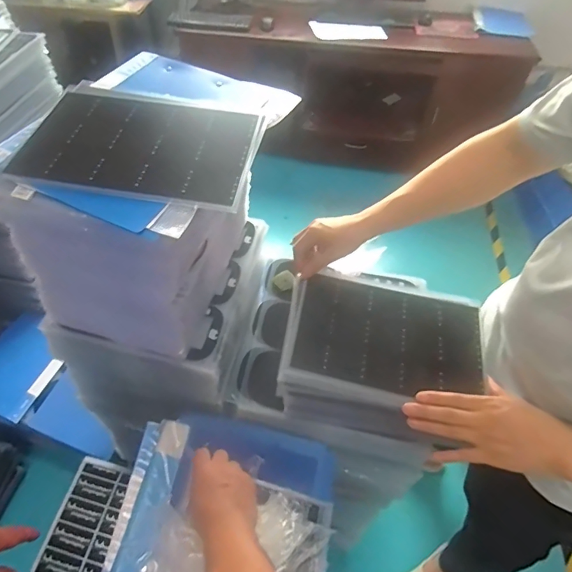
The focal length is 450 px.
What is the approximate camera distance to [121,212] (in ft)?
1.47

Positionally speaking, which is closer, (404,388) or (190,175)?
(190,175)

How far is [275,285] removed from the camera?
0.84 meters

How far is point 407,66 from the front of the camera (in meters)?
1.94

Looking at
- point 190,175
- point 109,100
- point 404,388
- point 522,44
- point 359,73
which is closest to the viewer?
point 190,175

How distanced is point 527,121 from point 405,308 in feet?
1.01

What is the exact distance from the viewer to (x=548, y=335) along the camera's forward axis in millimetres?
564

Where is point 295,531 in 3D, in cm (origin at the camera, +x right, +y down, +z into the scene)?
(0.8, 31.2, 61.5)

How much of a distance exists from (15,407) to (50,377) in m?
0.11

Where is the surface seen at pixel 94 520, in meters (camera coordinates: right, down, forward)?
(-0.424, 0.509, 0.991)

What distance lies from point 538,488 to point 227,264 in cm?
53.7

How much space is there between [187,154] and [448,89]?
1.80 meters

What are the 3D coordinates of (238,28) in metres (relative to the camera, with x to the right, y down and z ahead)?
(-0.211, -1.144, 1.874)

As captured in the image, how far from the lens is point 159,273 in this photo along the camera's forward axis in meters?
0.54

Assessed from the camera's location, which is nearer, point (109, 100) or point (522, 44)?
point (109, 100)

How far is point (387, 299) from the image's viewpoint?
0.74m

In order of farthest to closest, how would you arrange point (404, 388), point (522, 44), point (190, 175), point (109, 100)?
1. point (522, 44)
2. point (404, 388)
3. point (109, 100)
4. point (190, 175)

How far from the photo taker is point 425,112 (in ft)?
6.72

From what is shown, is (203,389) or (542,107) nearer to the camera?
(542,107)

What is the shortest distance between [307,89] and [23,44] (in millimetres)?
1313

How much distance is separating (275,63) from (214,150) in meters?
1.64

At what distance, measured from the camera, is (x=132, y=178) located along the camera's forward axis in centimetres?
46.8

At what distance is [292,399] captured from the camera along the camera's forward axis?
0.69 m
